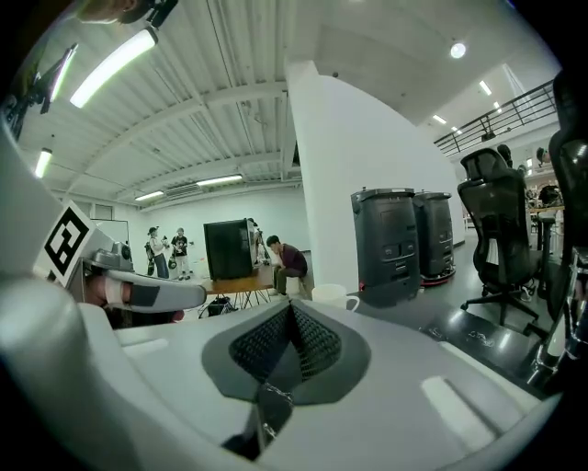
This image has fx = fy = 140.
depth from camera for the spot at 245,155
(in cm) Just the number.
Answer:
274
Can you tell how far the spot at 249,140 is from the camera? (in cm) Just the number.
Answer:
224
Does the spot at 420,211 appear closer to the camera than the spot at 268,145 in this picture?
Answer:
yes
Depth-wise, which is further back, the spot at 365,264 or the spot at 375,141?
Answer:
spot at 375,141
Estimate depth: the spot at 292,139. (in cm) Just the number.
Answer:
205
